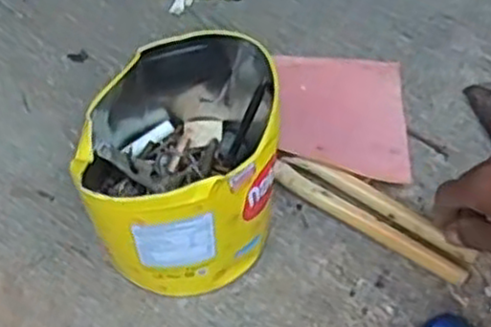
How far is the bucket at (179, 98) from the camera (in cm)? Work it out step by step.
Edge pixels: (174, 36), (174, 297)
Real size ~ 21.1 cm
Size in the image = 297 - 36 = 261 px
Focal length ~ 730 px
Distance from the camera = focal length * real size / size in the image = 730 * 21.1 / 261 = 59.0 cm
